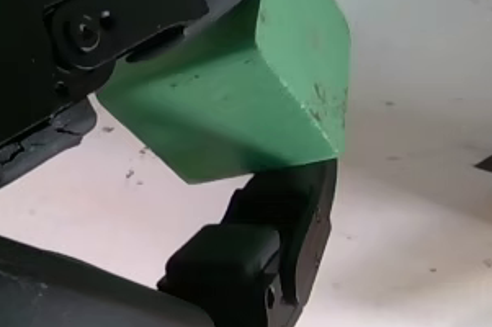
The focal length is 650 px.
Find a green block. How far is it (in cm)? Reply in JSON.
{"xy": [249, 98], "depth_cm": 15.0}
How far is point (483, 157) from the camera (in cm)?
22.3
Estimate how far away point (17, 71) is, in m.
0.090
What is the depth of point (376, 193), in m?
0.253
